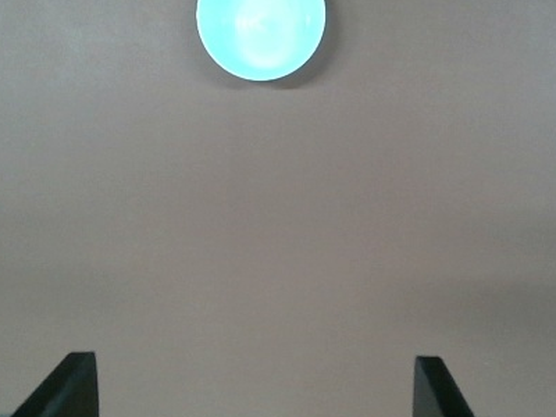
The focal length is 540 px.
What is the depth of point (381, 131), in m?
0.538
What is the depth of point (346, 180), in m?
0.546
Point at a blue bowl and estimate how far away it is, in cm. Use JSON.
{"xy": [260, 2], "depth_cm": 52.6}
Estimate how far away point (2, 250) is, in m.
0.578
